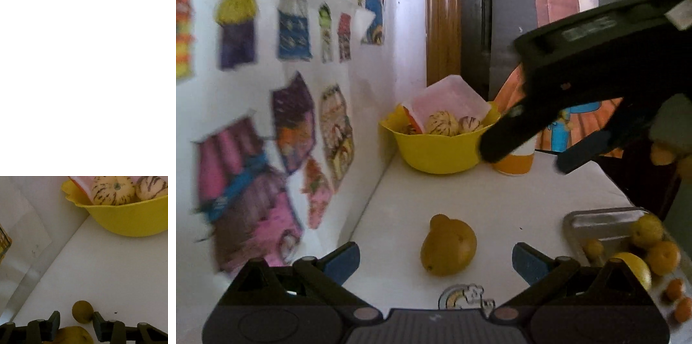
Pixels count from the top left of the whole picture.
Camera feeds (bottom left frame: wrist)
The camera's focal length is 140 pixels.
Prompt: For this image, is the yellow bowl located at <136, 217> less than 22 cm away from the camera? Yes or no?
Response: Yes.

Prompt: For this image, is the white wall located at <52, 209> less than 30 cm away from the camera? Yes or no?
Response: Yes.

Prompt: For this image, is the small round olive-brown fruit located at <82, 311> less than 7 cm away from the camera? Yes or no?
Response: No.

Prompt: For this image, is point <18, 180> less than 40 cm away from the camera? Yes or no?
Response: Yes.

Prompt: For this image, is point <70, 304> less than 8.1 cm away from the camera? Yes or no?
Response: No.

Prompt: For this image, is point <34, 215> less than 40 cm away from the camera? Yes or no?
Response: Yes.

